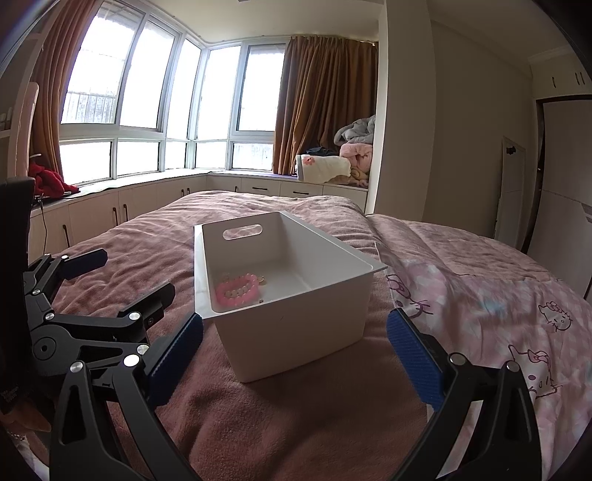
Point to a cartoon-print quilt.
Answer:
(499,307)

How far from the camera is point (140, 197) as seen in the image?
114.9 cm

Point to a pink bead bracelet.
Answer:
(236, 291)

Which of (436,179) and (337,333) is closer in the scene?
(337,333)

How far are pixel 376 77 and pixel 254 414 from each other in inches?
106.95

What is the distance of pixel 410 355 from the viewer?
7.8 cm

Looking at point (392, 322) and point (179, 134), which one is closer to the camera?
point (392, 322)

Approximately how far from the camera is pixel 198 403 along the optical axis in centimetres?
16.7

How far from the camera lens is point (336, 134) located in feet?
6.64

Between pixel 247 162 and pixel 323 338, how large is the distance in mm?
2585

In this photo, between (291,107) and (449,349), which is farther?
(291,107)

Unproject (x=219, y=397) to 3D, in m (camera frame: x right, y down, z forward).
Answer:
(-0.074, 0.147, 0.176)

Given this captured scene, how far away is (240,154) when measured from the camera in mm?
2472

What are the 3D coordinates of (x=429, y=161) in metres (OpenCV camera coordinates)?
(0.950, -0.597, 1.328)

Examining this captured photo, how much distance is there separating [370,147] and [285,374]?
187.6cm

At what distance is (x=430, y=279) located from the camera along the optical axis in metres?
0.39

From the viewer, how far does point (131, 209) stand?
3.573 feet

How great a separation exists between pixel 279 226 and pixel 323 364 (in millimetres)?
299

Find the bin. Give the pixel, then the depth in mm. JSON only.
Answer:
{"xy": [296, 326], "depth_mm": 196}

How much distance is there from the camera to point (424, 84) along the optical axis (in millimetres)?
1118
